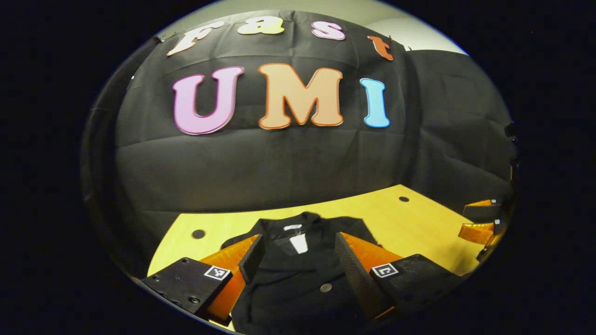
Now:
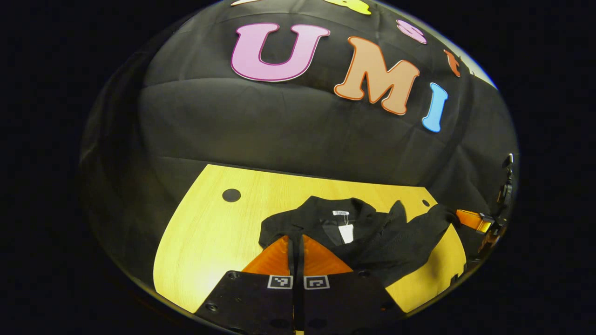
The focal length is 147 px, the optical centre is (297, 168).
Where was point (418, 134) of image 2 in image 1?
[366, 136]
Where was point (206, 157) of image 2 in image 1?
[178, 208]
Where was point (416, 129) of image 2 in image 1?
[362, 132]
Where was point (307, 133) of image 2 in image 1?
[252, 170]
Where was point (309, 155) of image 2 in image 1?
[262, 190]
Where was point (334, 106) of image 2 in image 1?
[268, 139]
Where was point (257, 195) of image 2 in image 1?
[219, 231]
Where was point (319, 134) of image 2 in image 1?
[263, 169]
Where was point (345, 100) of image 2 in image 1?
[275, 131]
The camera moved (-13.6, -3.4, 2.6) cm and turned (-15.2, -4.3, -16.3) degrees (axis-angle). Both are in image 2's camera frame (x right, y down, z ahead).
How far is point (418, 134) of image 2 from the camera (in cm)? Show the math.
Same point in image 1: (366, 136)
Lens distortion: too large to triangulate
Depth ≈ 47.4 cm
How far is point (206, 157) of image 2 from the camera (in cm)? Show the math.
Same point in image 1: (178, 208)
Lens distortion: too large to triangulate
Depth ≈ 47.3 cm
